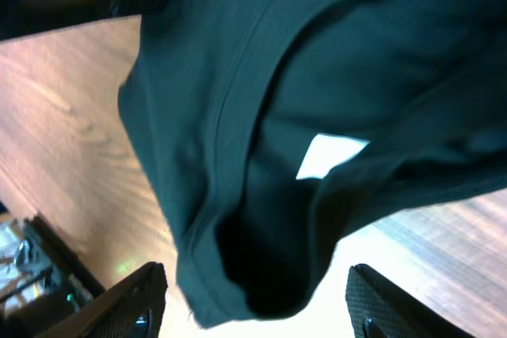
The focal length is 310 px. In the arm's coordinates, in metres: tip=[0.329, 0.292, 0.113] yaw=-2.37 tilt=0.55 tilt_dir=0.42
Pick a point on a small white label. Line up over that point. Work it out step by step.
Small white label: at (331, 149)
Spot straight below the gripper: (348, 183)
Offset right in the picture ≈ -0.009 m
Offset up in the picture ≈ 0.022 m
Picture right, in the arm's axes = (cos(yaw), sin(yaw)) = (cos(-2.37), sin(-2.37)) = (-0.717, -0.697)
Picture up, in the arm's axes = (-sin(yaw), cos(yaw)) = (0.697, -0.717)
Move = offset right × picture right + offset up × picture up = -0.009 × (-0.717, -0.697) + 0.022 × (0.697, -0.717) = (0.022, -0.010) m
New position = tip + move = (0.329, 0.292) + (0.022, -0.010) = (0.351, 0.282) m
Distance to move = √(0.022² + (-0.010)²) = 0.024 m
Already lined up (within 0.02 m)? 0.024 ≥ 0.02, so no
